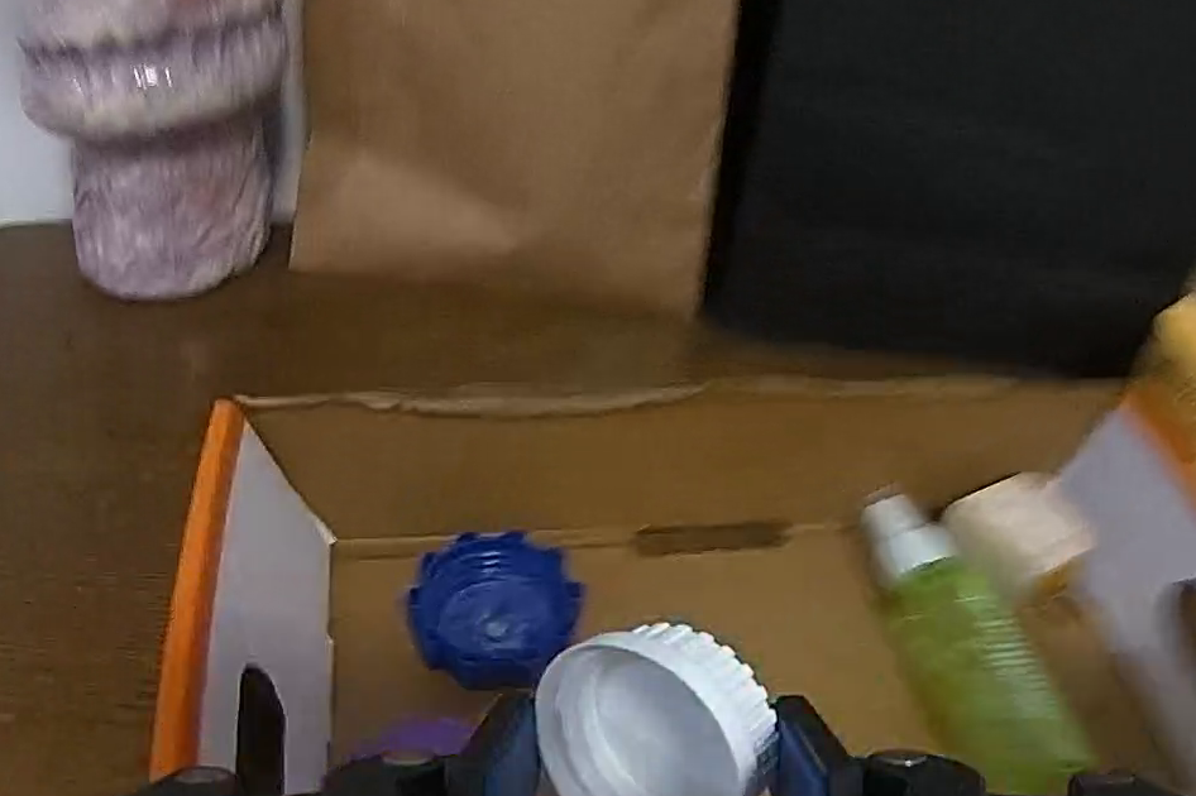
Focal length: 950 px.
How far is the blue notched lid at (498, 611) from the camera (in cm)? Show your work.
Real size: about 5.4 cm
Edges: (406, 611), (580, 611)
Apparent size = 580 - 406 = 174 px
Depth = focal length * real size / apparent size = 950 * 5.4 / 174 = 29.5 cm
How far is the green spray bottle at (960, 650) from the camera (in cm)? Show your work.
Real size: about 4.2 cm
Edges: (906, 682), (1015, 618)
Apparent size = sqrt((1015 - 906)^2 + (682 - 618)^2) = 126 px
Depth = focal length * real size / apparent size = 950 * 4.2 / 126 = 31.7 cm
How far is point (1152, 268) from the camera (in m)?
0.438
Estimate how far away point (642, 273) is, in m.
0.450
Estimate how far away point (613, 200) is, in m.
0.430
